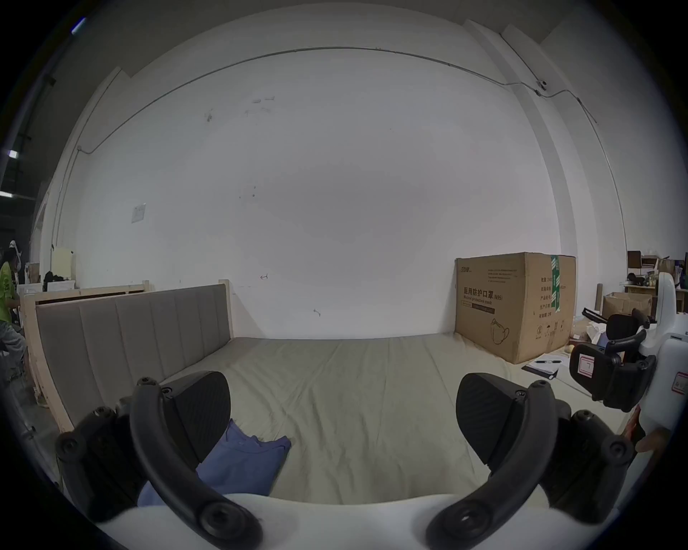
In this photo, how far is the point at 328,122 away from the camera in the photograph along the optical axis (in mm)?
1222

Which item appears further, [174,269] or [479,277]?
[174,269]

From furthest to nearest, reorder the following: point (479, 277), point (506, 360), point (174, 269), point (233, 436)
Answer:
point (174, 269), point (479, 277), point (506, 360), point (233, 436)

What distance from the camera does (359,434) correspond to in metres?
0.418

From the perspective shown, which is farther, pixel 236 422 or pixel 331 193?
pixel 331 193

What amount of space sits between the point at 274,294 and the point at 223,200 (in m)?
0.779

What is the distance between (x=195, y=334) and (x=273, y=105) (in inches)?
69.06

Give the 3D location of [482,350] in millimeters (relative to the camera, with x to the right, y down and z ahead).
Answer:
(720, 389, 855)

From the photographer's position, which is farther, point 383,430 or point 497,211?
point 497,211

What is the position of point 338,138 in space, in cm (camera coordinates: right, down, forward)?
(-4.4, -97.3, 122.4)

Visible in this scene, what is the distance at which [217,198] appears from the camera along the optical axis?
48.12 inches

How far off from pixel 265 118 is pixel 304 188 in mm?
774

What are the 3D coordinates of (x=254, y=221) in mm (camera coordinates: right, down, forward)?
(-591, -357, 1231)

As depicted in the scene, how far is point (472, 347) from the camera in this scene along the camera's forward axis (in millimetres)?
921

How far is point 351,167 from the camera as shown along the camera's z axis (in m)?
1.230

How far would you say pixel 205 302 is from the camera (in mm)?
926

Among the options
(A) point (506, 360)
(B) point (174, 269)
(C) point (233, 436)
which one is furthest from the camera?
(B) point (174, 269)

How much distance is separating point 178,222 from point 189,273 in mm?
422

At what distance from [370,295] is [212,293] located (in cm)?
94.8

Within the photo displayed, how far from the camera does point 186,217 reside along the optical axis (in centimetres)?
121.3

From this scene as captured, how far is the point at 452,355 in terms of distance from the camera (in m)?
0.872

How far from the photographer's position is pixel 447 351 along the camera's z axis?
0.923 meters

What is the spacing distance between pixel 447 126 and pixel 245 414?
209.0cm
